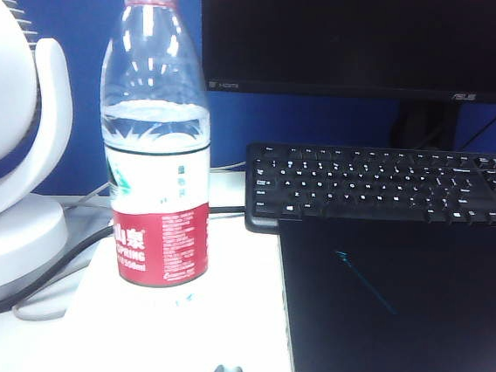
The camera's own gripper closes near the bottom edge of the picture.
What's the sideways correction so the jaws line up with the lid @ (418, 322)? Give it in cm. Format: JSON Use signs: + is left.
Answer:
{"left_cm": -10.7}
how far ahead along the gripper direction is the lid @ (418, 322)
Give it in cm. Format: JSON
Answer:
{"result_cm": 12.9}
